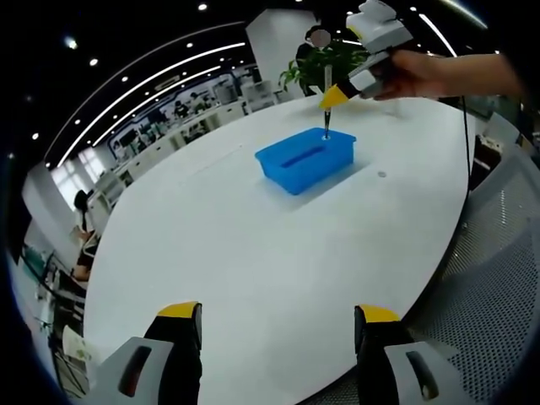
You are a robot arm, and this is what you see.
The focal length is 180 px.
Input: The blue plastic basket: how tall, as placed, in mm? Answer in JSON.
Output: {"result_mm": 53}
